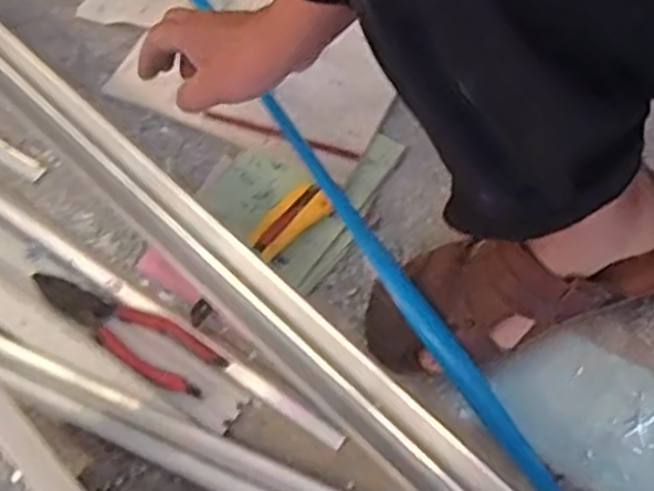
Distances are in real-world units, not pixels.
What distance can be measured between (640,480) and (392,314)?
22.2 centimetres

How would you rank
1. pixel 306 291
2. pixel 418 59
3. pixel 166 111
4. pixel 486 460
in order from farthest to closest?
1. pixel 166 111
2. pixel 306 291
3. pixel 486 460
4. pixel 418 59

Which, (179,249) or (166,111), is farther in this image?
(166,111)

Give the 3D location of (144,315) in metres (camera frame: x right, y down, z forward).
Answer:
(-0.150, 0.058, 0.666)

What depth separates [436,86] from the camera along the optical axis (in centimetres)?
37.0

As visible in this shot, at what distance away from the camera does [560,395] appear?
0.637m

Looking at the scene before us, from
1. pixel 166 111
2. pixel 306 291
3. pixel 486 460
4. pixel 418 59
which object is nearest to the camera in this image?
pixel 418 59

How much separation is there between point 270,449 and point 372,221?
0.704 ft

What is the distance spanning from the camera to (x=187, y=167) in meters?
0.738

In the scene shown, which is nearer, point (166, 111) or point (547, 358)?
point (547, 358)

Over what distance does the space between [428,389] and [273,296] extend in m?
0.146

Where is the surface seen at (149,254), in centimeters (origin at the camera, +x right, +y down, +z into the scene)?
(-15.0, 0.8, 68.5)

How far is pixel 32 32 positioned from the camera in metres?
0.838

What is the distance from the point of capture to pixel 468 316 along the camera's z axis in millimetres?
617

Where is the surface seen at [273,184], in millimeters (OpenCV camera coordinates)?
(-48, -55, 722)

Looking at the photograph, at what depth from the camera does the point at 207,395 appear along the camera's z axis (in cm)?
63.8

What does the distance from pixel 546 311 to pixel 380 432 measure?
15.8 centimetres

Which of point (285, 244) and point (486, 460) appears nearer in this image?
point (486, 460)

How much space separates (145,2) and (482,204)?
50.3 centimetres

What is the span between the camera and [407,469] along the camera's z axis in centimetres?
61.4

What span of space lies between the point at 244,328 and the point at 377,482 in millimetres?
160

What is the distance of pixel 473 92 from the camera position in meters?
0.368

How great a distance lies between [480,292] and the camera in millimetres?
622
